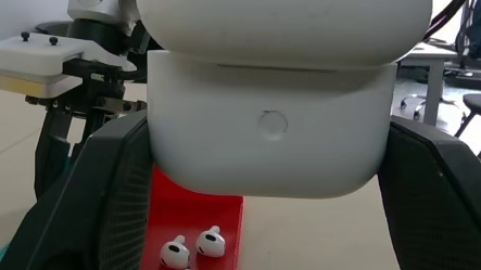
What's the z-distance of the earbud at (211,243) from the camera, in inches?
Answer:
Roughly 10.2 in.
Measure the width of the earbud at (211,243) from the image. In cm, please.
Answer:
Looks like 1.6 cm.
